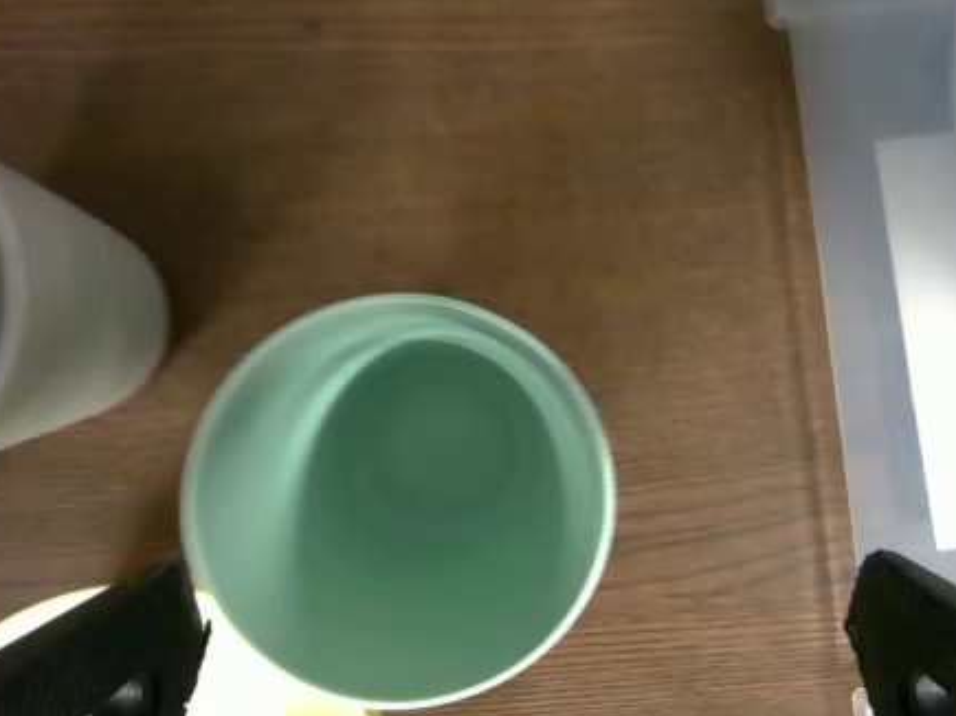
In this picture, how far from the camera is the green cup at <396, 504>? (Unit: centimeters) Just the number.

21.2

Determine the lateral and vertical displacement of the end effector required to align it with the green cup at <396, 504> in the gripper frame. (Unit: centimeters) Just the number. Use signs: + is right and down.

(-4.0, 6.4)

